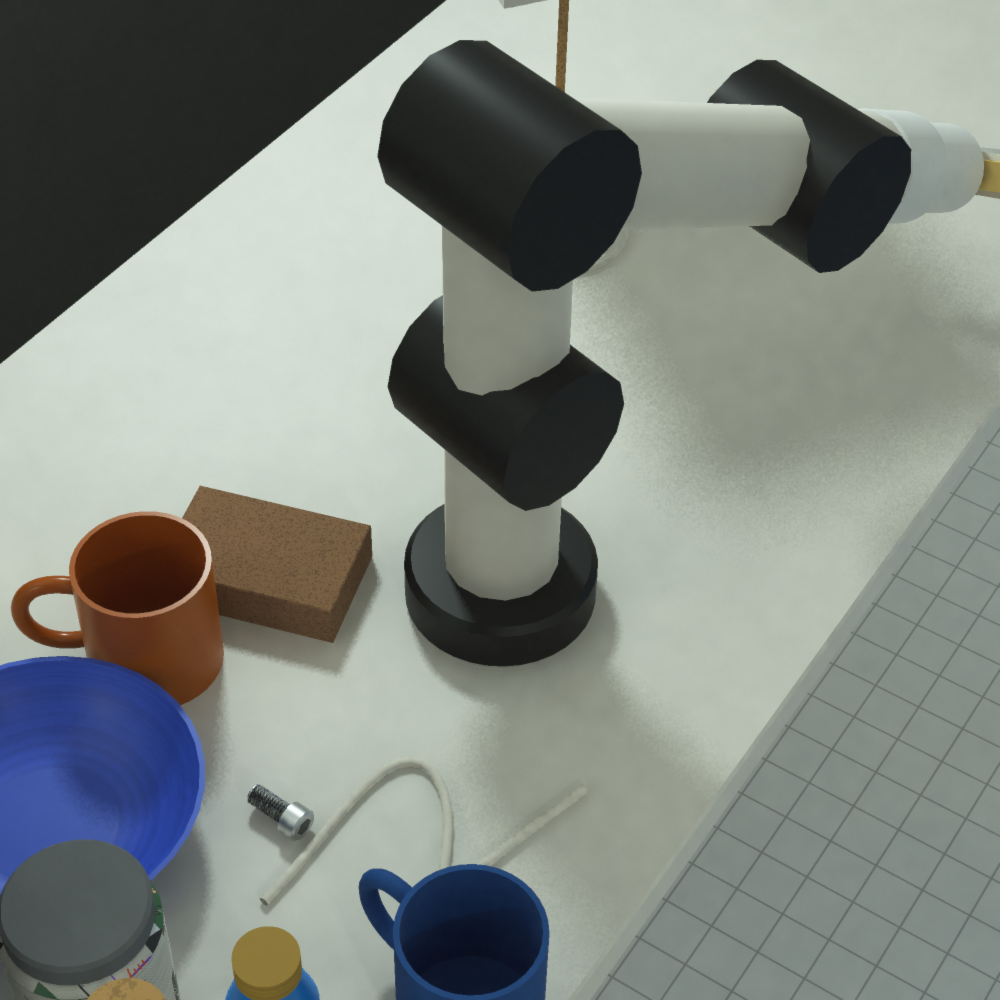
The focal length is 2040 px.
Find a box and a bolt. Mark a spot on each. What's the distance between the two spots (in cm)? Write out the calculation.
Box: pixel (281, 562), depth ≈ 118.1 cm
Bolt: pixel (282, 812), depth ≈ 108.3 cm
Difference in the image plane ≈ 13.0 cm
Depth difference = 118.1 - 108.3 = 9.8 cm
Straight-line distance = √(difference in the image plane² + depth difference²) = √(13.0² + 9.8²) = 16.3 cm
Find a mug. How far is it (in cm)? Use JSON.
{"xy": [461, 934], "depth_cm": 102.1}
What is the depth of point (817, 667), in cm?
118.8
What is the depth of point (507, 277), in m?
0.980
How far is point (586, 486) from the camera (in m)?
1.267
